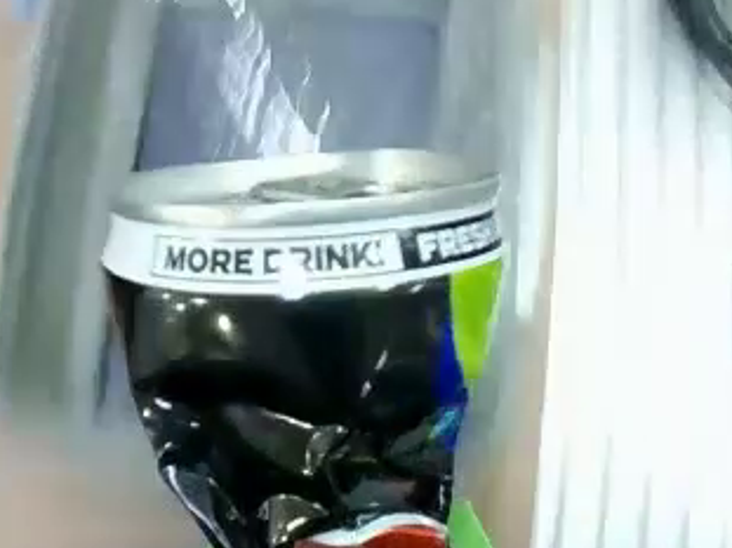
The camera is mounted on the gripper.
Say the depth of the dark can at 307,464. Measure in cm. Number only.
11.4
For the spot at pixel 278,337 and the spot at pixel 686,161, which is farther from the camera?
spot at pixel 686,161
Is the camera more than 24cm away from the spot at pixel 674,398?
Yes
Which one is more in the foreground, the spot at pixel 180,154 or the spot at pixel 41,306?
spot at pixel 41,306
Say the depth of the spot at pixel 606,57. Measure in cm. Number only.
60.6
What distance is the spot at pixel 163,497 from the camera at? Measure in cm. Number only.
42.3
What's the as-the-crow-flies distance from the spot at pixel 278,337 to the dark can at 307,464? Measure in cm. Number only.
1.9
